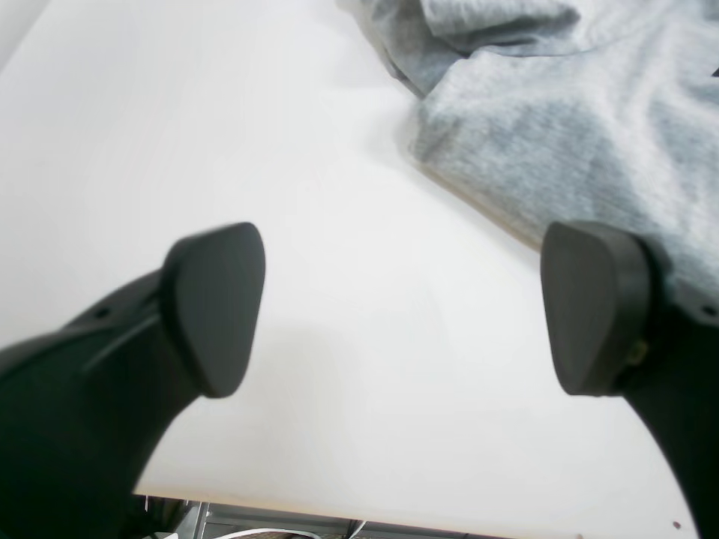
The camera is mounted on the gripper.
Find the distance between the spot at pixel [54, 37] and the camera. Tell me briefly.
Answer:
Estimated at 16.3 inches.
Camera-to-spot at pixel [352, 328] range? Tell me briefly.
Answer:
I'd say 7.9 inches.
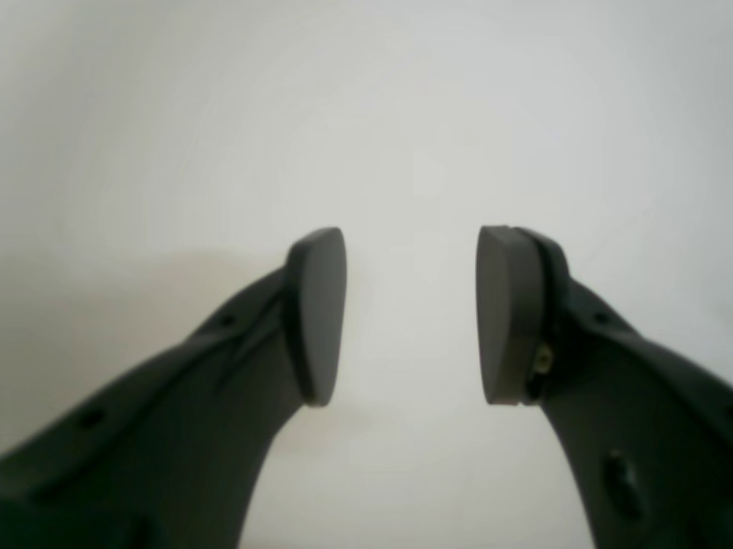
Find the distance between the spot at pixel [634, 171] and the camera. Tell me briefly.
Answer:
Estimated at 5.7 inches.
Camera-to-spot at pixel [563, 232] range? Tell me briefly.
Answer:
I'd say 6.1 inches.
